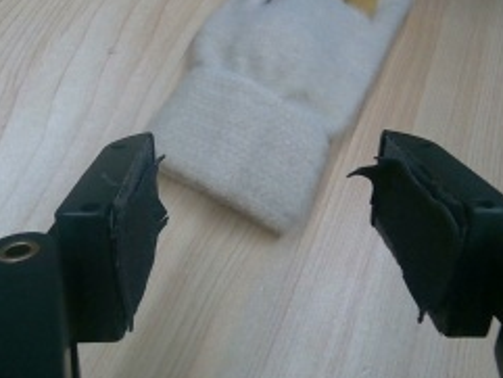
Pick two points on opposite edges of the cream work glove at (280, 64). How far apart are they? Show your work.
True size ≈ 8.7 cm
Edges: (205, 25), (358, 105)
Size in pixels = √((358 − 205)² + (105 − 25)²) = 173 px
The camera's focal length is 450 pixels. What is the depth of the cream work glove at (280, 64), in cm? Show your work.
Depth = focal length × true size ÷ size in pixels = 450 × 8.7 ÷ 173 = 22.6 cm
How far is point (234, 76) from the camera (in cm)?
20.4
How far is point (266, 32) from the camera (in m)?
0.21
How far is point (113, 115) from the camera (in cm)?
20.5
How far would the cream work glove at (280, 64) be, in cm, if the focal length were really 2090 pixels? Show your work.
Depth = focal length × true size ÷ size in pixels = 2090 × 8.7 ÷ 173 = 105.1 cm
